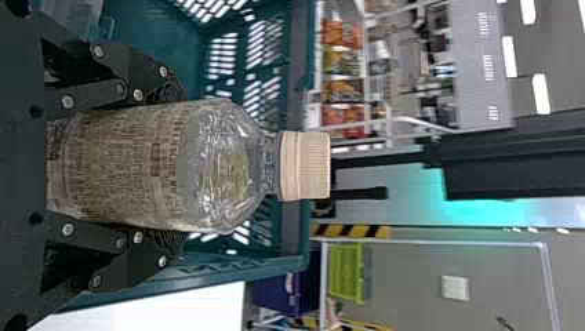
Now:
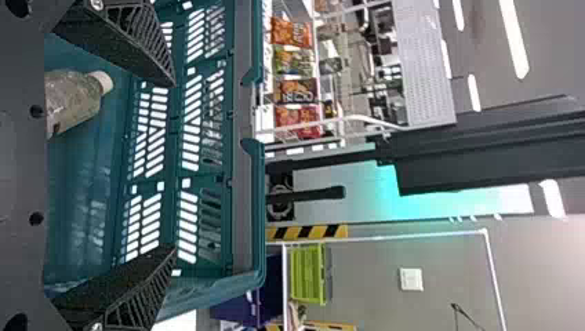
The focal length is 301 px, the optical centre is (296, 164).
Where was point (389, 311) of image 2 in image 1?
[429, 317]
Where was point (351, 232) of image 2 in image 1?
[392, 234]
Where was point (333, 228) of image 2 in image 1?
[374, 228]
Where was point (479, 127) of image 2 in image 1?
[540, 133]
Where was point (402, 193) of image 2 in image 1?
[449, 198]
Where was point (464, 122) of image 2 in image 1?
[522, 126]
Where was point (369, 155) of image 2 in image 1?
[415, 157]
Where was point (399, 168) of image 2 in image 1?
[447, 173]
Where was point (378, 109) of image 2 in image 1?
[429, 110]
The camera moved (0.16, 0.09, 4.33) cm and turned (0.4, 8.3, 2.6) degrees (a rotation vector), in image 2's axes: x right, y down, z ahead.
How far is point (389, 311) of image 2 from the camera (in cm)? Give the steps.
Same point in image 1: (429, 317)
Lens distortion: small
With the camera's turn undone = (429, 317) rotated by (-0.4, -8.3, -2.6) degrees = (386, 307)
Disparity in y = 307 - 311 = -4 px, too small to triangulate
Depth ~ 183.0 cm
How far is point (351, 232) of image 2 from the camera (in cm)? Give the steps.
Same point in image 1: (392, 234)
Lens distortion: small
With the camera's turn undone = (392, 234) rotated by (-0.4, -8.3, -2.6) degrees = (349, 230)
Disparity in x = 349 - 351 = -2 px, too small to triangulate
Depth ~ 204.2 cm
